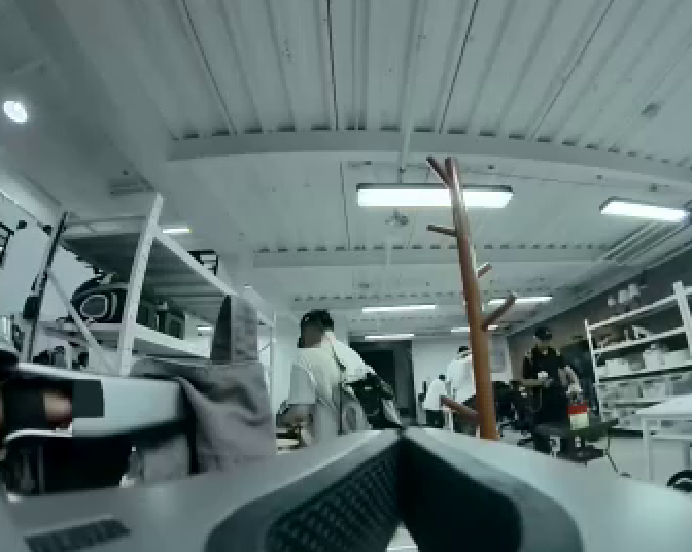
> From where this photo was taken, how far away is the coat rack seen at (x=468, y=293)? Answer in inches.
21.5
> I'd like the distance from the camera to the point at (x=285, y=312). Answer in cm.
459.1
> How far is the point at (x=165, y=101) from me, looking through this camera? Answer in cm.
170.7
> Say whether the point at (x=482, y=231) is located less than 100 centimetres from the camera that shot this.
no
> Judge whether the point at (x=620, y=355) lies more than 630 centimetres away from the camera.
no
